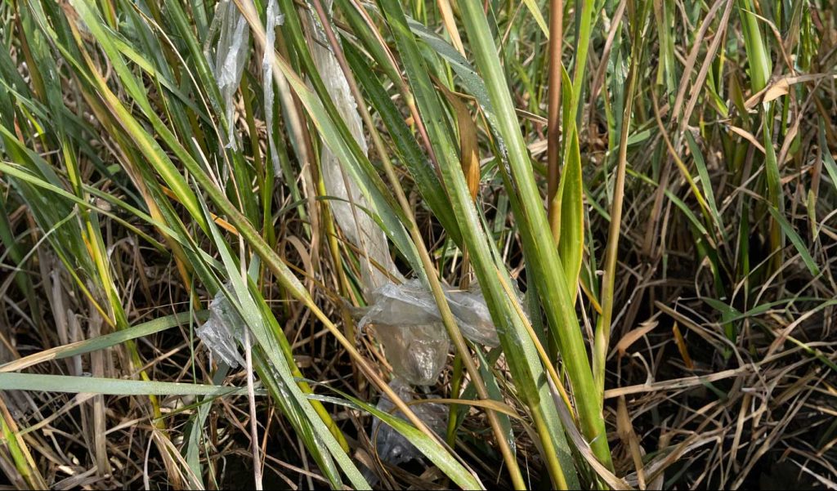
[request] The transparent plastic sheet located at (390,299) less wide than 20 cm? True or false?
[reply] True.
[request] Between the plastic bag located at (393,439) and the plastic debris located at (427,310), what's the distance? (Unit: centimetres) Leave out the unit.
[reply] 12.7
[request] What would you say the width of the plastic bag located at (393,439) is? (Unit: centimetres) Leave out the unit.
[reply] 5.2
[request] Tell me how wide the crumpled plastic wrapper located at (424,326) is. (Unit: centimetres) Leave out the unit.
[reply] 7.8
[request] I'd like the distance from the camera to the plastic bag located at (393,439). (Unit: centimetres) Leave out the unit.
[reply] 70.3
